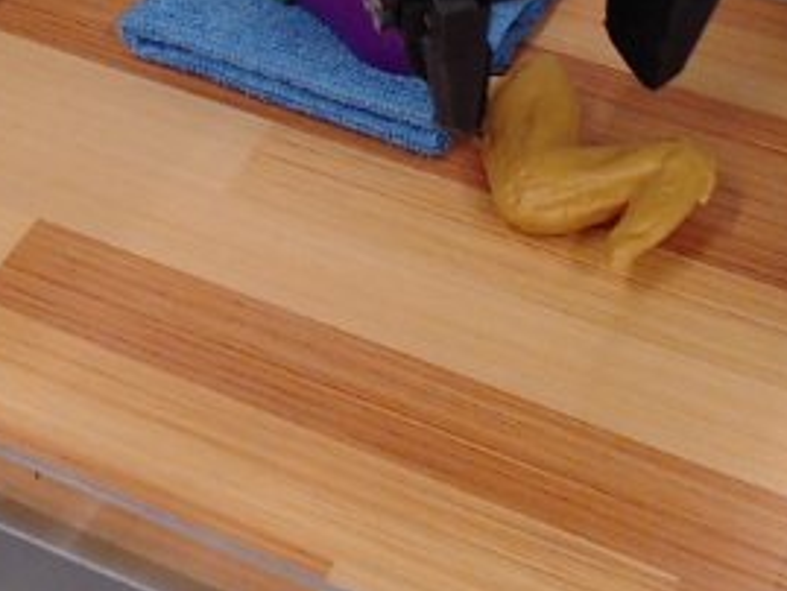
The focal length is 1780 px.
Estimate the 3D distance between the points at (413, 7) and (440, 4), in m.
0.011
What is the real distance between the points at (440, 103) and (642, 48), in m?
0.062
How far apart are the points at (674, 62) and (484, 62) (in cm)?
5.8
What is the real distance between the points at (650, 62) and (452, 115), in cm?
5.9
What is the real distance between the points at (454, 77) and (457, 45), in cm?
1.1
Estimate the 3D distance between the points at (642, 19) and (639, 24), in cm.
0.3
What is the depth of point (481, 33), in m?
0.421
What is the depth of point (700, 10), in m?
0.442
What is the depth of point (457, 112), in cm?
44.2
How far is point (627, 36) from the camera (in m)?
0.471
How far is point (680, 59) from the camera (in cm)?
45.6
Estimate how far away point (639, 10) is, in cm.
46.1
